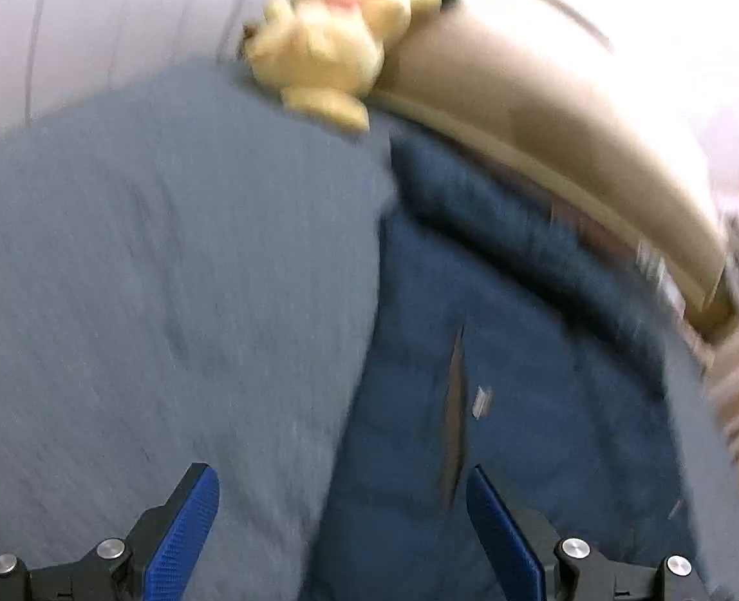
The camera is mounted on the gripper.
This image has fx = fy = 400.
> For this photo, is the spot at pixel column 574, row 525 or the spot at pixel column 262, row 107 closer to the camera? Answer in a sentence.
The spot at pixel column 574, row 525 is closer.
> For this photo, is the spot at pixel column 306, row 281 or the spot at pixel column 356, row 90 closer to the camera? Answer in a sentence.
The spot at pixel column 306, row 281 is closer.
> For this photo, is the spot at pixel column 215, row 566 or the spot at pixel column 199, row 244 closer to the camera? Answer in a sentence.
The spot at pixel column 215, row 566 is closer.
